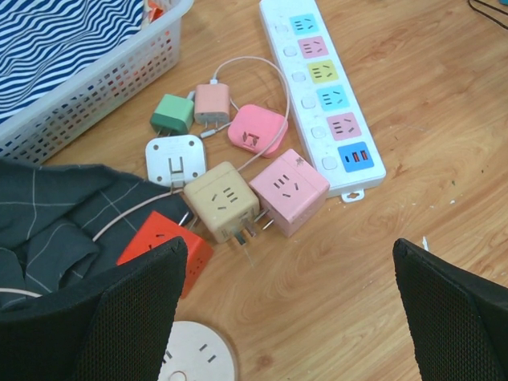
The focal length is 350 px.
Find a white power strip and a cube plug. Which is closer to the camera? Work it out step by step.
White power strip: pixel (334, 131), depth ≈ 40.4 cm
Cube plug: pixel (220, 196), depth ≈ 34.1 cm
Comparison: 34.1 < 40.4
Answer: cube plug
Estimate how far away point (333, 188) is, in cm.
38.0
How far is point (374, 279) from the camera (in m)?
0.372
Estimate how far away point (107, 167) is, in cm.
37.2
